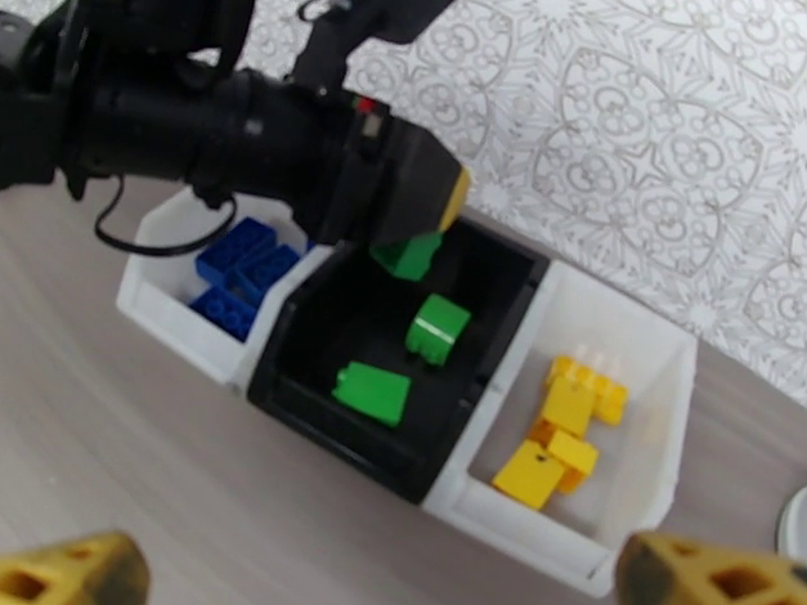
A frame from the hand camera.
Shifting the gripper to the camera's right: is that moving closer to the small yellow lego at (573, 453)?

yes

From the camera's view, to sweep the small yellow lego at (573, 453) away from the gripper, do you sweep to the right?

yes

